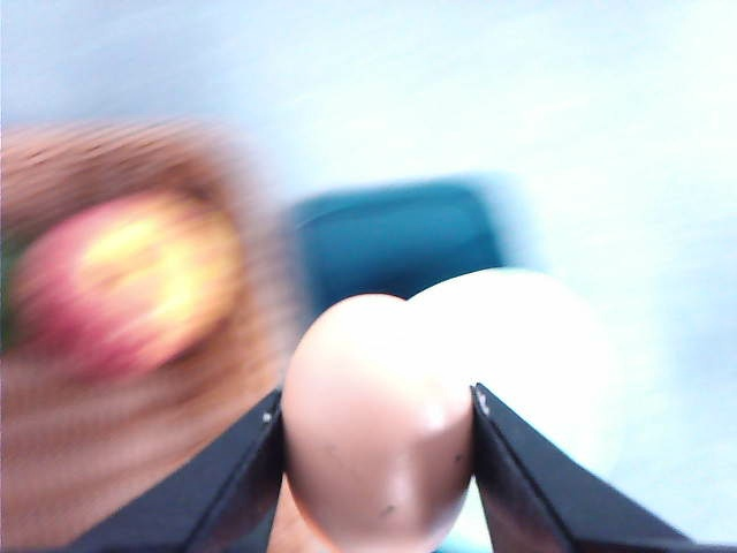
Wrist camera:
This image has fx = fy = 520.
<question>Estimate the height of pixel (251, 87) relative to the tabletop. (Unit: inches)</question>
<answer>Around 0.0 inches.</answer>
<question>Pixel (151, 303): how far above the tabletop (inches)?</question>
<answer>Around 3.1 inches.</answer>
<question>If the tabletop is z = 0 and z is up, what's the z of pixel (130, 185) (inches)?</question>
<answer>Around 1.9 inches.</answer>
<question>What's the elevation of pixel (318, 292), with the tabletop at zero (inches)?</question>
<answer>Around 0.0 inches.</answer>
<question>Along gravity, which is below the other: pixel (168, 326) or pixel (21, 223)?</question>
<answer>Pixel (21, 223).</answer>
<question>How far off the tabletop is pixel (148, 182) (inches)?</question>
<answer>Around 2.0 inches.</answer>
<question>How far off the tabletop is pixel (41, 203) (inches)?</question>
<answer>Around 1.6 inches.</answer>
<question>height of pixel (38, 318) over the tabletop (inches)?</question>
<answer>Around 2.8 inches.</answer>
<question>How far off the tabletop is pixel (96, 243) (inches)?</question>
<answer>Around 3.1 inches.</answer>
